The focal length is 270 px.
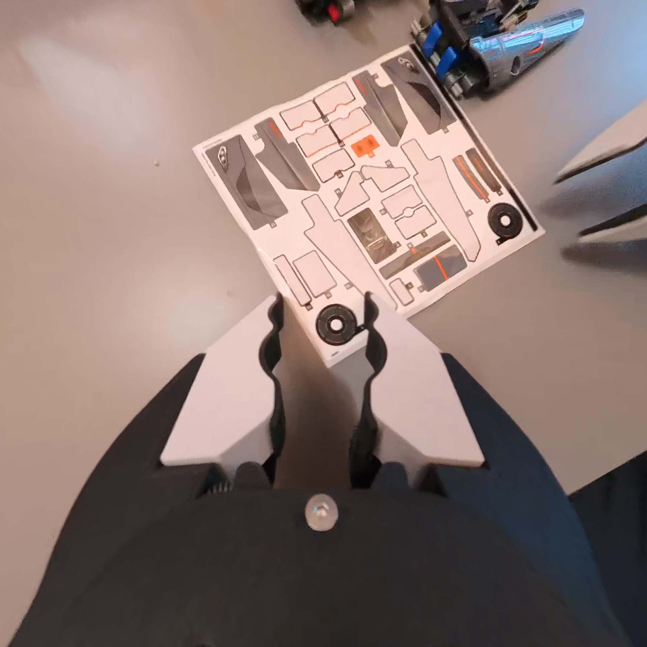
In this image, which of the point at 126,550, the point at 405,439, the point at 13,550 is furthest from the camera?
the point at 13,550

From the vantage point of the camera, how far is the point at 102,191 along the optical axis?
153mm

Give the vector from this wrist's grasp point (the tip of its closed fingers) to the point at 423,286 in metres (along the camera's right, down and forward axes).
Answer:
(0.059, -0.007, 0.010)

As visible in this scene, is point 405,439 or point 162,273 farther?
point 162,273

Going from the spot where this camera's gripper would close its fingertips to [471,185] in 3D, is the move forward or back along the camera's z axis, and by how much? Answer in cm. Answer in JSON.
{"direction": "forward", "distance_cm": 1.9}

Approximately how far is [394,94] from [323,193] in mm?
82

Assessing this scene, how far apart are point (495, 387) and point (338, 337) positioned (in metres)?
0.097

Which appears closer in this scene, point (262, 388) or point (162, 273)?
point (262, 388)

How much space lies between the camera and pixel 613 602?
0.688ft

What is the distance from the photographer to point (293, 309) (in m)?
0.155

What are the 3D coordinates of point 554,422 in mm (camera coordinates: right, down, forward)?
(136, 58, 160)

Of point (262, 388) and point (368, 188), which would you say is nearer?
point (262, 388)

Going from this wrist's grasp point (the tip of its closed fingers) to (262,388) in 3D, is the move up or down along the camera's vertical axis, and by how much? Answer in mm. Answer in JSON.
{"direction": "down", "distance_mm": 34}

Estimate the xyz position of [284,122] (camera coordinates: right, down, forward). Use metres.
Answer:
(-0.024, -0.123, 0.166)

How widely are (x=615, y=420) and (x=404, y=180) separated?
0.192 meters

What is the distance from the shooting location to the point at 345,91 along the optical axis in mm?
170

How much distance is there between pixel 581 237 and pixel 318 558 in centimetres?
19.4

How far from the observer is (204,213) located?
157 millimetres

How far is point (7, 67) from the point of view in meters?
0.156

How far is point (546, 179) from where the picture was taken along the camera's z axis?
0.572ft

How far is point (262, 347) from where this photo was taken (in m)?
0.096

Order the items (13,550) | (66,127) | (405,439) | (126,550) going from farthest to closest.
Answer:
1. (66,127)
2. (13,550)
3. (405,439)
4. (126,550)

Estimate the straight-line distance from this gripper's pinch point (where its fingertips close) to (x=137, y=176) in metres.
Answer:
0.127

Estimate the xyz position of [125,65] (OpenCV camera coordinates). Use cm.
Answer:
(-11.8, -15.4, 16.2)

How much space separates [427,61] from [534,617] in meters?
0.255

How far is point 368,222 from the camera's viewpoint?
0.535 feet
